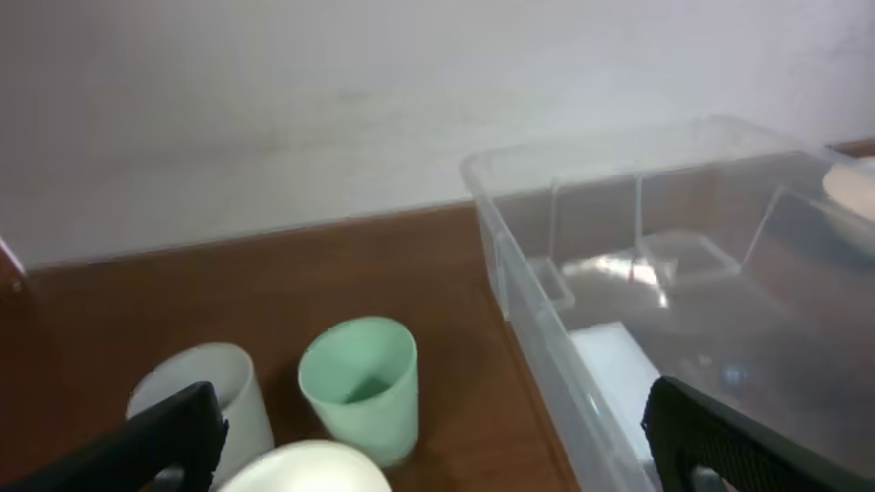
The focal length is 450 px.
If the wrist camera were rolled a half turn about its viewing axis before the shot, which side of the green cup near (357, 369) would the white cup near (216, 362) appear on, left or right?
right
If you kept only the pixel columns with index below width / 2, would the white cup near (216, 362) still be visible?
yes
